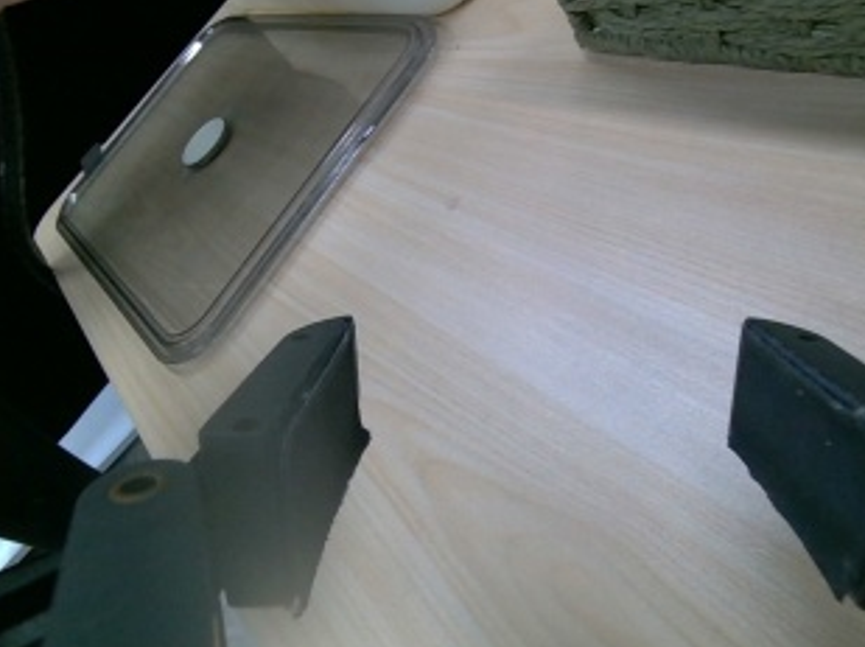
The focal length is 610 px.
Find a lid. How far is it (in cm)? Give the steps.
Position in the image: (205, 186)
Edge pixels: (115, 298), (337, 17)
Size in pixels = √((337 − 115)² + (298 − 17)²) = 358 px
True size ≈ 20.4 cm
Distance from the camera = focal length × true size ÷ size in pixels = 610 × 20.4 ÷ 358 = 34.8 cm
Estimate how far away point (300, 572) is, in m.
0.075
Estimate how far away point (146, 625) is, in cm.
4.9
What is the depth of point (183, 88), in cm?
45.0
